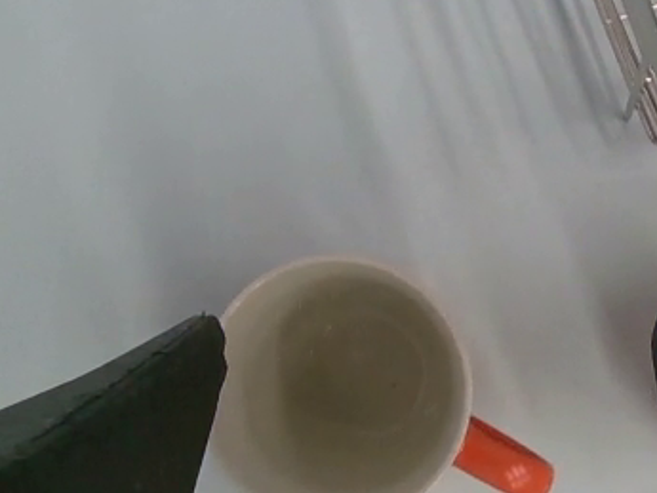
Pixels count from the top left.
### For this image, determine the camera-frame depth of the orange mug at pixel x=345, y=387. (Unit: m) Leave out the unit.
0.318

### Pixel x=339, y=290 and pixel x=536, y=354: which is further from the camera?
pixel x=536, y=354

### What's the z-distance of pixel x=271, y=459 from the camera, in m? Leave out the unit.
0.252

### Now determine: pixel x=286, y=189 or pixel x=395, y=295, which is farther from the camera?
pixel x=286, y=189

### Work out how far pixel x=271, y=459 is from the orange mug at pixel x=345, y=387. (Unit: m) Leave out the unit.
0.072

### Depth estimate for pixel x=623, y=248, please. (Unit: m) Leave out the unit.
0.311

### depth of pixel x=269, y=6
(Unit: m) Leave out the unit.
0.348

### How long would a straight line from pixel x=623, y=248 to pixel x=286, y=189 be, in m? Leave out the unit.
0.151

